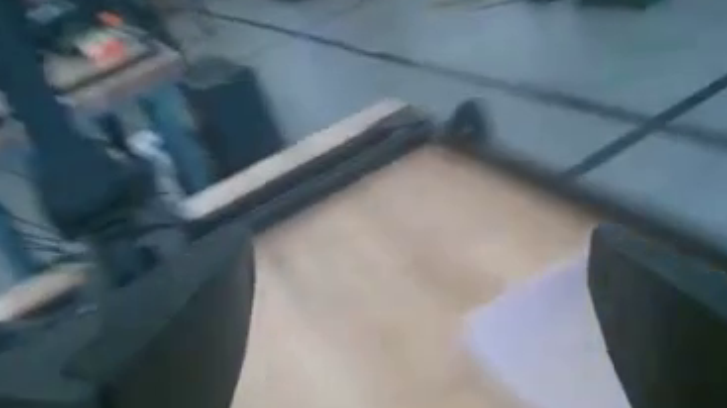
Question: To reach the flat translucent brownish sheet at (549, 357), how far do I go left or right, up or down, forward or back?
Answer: right by 4.4 inches, down by 7.9 inches and forward by 9.7 inches

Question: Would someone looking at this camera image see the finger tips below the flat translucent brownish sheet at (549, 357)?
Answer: no

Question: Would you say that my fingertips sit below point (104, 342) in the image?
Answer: no

